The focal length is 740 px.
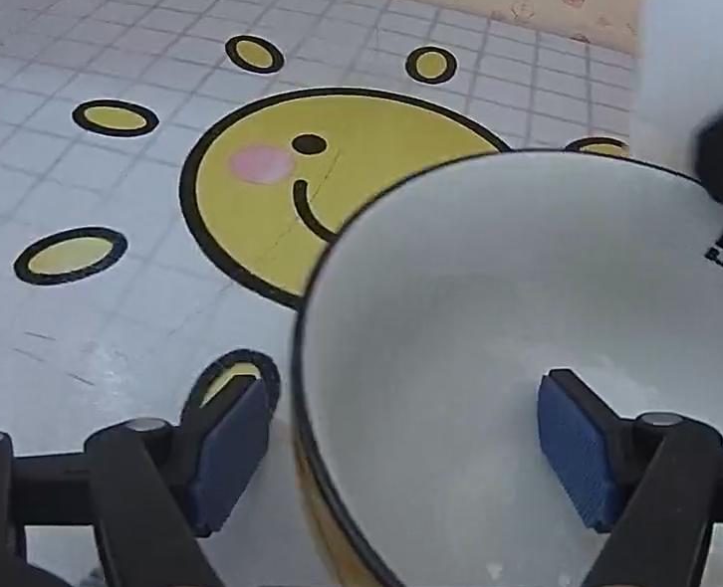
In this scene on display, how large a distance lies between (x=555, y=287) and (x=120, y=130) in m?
0.170

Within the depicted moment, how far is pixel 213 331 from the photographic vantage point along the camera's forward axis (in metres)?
0.191

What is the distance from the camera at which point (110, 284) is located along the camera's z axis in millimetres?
198

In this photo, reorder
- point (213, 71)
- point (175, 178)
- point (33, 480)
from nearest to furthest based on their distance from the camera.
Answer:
point (33, 480)
point (175, 178)
point (213, 71)

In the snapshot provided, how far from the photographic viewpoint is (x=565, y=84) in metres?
0.309

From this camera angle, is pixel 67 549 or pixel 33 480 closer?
pixel 33 480

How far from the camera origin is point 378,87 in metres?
0.287

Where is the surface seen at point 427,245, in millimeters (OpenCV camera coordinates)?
(12, -9, 135)

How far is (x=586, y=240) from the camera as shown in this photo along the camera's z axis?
5.61 inches

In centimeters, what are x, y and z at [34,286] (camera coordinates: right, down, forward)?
(-9.2, -0.1, 19.4)

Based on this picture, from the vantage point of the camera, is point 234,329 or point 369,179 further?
point 369,179

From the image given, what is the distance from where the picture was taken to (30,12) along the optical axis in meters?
0.307

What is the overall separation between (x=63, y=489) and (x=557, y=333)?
9.9 cm

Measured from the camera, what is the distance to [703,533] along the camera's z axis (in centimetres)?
7.0

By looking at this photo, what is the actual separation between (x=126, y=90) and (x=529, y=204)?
0.611 feet

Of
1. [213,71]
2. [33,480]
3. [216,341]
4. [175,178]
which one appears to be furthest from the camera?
[213,71]

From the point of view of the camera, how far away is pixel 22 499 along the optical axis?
8.5 centimetres

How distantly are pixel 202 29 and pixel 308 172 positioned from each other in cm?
11.2

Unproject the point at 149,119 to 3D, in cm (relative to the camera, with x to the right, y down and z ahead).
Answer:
(-7.7, -6.1, 25.5)

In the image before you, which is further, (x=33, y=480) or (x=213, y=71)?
(x=213, y=71)

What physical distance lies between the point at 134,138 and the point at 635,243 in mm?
176

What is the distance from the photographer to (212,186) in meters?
0.232

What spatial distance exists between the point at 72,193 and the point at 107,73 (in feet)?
0.253
